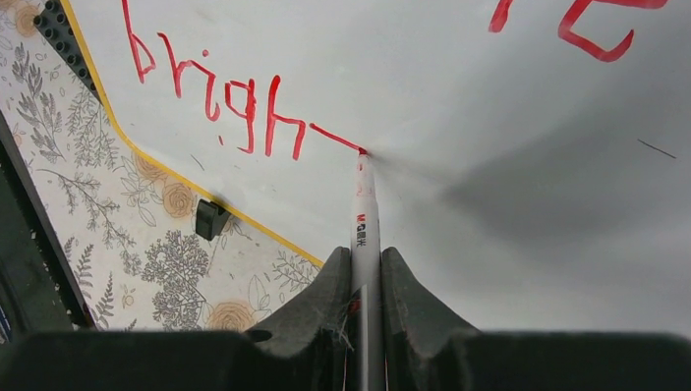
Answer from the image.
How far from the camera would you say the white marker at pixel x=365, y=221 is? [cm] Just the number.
14.8

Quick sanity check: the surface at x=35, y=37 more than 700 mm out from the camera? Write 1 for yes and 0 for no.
0

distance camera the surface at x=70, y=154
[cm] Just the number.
36.3

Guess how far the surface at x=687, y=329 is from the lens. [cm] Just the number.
14.9

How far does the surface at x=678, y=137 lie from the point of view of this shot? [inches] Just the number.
4.4

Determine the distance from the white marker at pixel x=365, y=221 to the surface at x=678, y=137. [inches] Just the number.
3.8

